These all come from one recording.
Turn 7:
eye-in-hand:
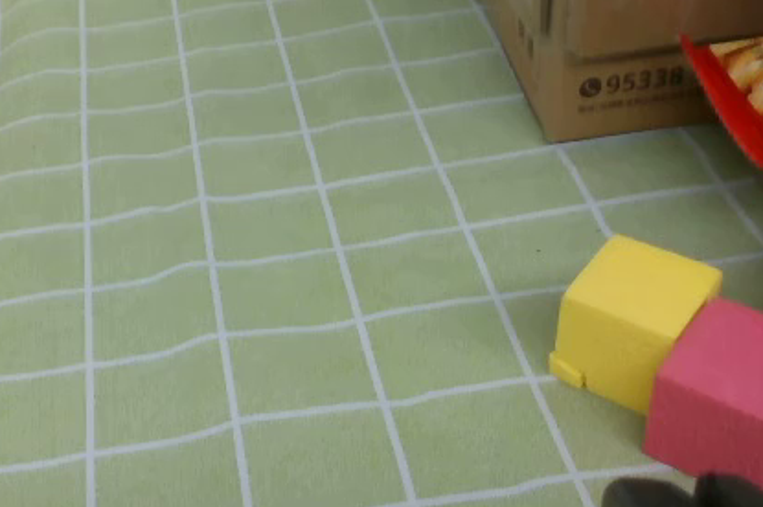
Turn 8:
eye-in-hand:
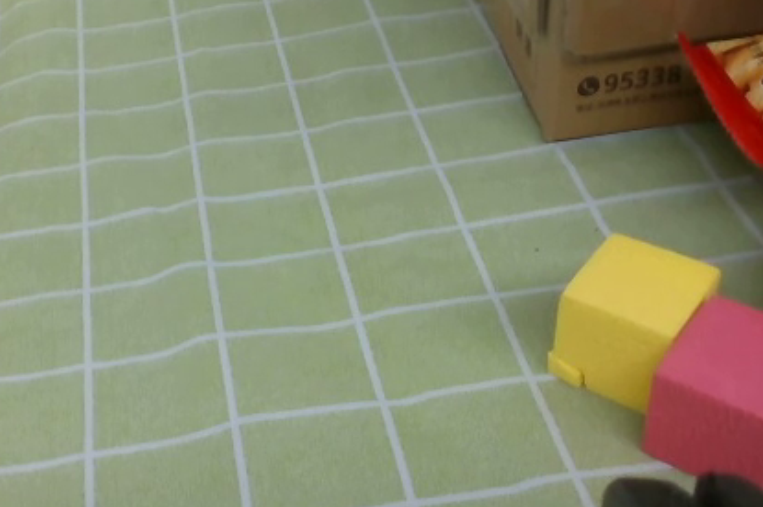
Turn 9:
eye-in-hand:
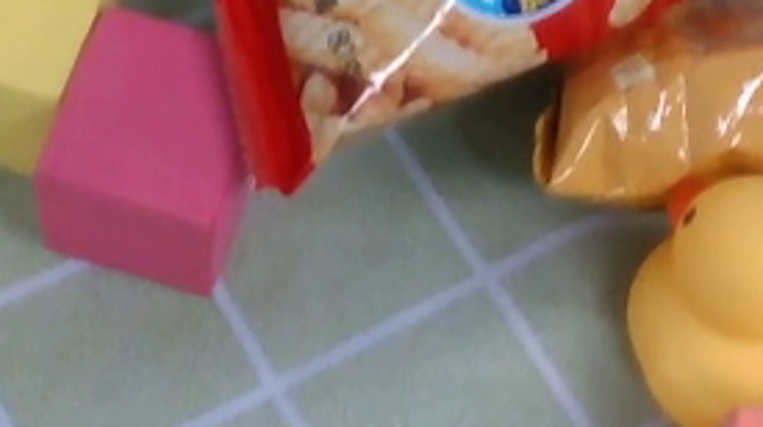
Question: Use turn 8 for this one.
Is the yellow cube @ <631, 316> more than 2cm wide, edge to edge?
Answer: yes

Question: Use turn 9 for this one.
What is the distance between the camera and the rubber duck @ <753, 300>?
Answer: about 31.0cm

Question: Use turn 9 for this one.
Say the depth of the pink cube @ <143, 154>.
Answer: about 31.1cm

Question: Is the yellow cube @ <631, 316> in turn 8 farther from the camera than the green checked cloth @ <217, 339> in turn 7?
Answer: no

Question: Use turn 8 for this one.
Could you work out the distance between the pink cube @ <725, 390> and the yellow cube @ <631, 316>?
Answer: about 3.6cm

